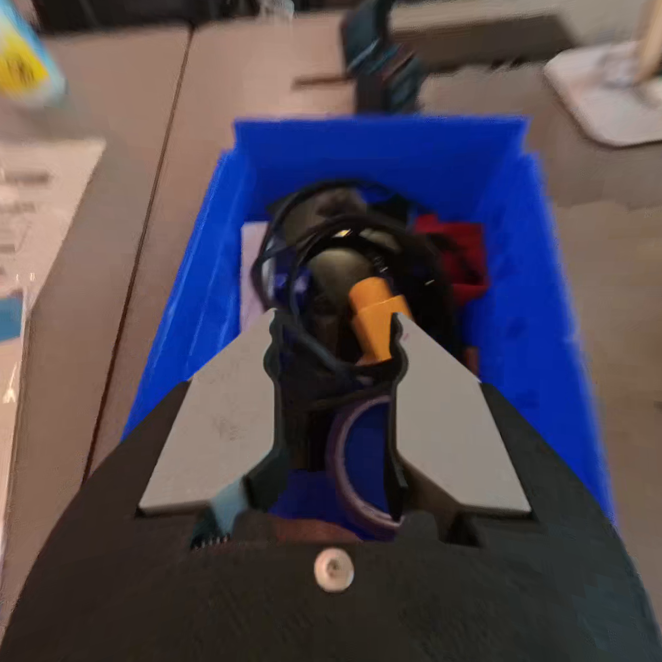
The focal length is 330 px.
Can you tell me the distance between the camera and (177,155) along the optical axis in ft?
1.302

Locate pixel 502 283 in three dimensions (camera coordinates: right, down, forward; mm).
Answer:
(121, -33, 226)

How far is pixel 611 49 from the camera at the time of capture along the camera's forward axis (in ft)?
1.337

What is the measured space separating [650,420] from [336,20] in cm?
63.0

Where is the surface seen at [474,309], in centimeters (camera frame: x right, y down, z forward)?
(11.8, -1.7, 26.4)

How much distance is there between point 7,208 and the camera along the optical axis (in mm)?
378

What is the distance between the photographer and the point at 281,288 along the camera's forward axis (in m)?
0.244

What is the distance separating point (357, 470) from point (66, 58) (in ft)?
2.303

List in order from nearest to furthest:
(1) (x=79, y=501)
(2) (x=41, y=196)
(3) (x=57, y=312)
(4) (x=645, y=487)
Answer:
1. (1) (x=79, y=501)
2. (4) (x=645, y=487)
3. (3) (x=57, y=312)
4. (2) (x=41, y=196)

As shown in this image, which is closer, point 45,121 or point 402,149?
point 402,149

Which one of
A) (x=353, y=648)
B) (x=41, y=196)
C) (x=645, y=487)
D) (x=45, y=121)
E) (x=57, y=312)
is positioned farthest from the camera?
(x=45, y=121)

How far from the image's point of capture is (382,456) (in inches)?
9.14

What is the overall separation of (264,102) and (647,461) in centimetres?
53.1

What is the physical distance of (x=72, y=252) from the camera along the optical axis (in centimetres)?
34.4

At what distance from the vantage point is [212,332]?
22.3cm

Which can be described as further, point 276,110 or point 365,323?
point 276,110

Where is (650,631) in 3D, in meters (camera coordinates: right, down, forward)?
(0.046, 0.044, 0.044)

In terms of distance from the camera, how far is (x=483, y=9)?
18.90 inches

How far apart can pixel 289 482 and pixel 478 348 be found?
0.173 m

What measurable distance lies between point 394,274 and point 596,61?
0.419 m

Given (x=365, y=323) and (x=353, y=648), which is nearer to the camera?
(x=353, y=648)

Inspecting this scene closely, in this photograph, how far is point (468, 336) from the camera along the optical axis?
267mm

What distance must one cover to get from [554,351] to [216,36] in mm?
629
